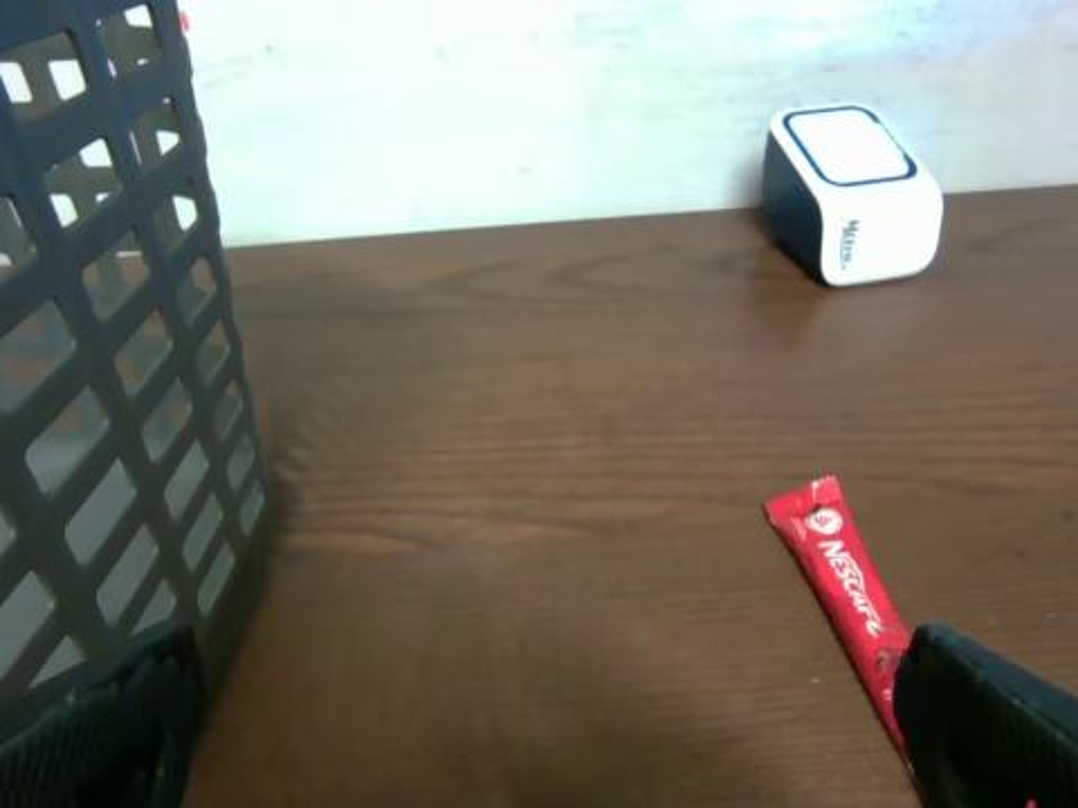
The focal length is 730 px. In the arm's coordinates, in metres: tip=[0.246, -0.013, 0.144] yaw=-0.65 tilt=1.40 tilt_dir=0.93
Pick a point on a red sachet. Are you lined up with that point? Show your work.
Red sachet: at (811, 517)
Going straight down, the gripper lands: below the image
Offset right in the image ≈ 0.109 m
Offset up in the image ≈ 0.167 m
Image right, in the arm's axes = (cos(yaw), sin(yaw)) = (cos(-0.65), sin(-0.65)) = (0.796, -0.605)
Image up, in the arm's axes = (-sin(yaw), cos(yaw)) = (0.605, 0.796)
Move = offset right · image right + offset up · image up = 0.109 · (0.796, -0.605) + 0.167 · (0.605, 0.796) = (0.188, 0.067) m
Target = tip + move = (0.246, -0.013) + (0.188, 0.067) = (0.434, 0.054) m
Length of the move = √(0.188² + 0.067²) = 0.200 m
Lined up (within 0.02 m)? 0.200 ≥ 0.02, so no
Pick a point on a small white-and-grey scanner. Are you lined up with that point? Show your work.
Small white-and-grey scanner: at (850, 191)
Going straight down, the gripper lands: below the image
Offset right in the image ≈ 0.187 m
Offset up in the image ≈ 0.393 m
Image right, in the arm's axes = (cos(yaw), sin(yaw)) = (cos(-0.65), sin(-0.65)) = (0.796, -0.605)
Image up, in the arm's axes = (-sin(yaw), cos(yaw)) = (0.605, 0.796)
Move = offset right · image right + offset up · image up = 0.187 · (0.796, -0.605) + 0.393 · (0.605, 0.796) = (0.387, 0.200) m
Target = tip + move = (0.246, -0.013) + (0.387, 0.200) = (0.633, 0.187) m
Length of the move = √(0.387² + 0.200²) = 0.436 m
Lined up (within 0.02 m)? 0.436 ≥ 0.02, so no
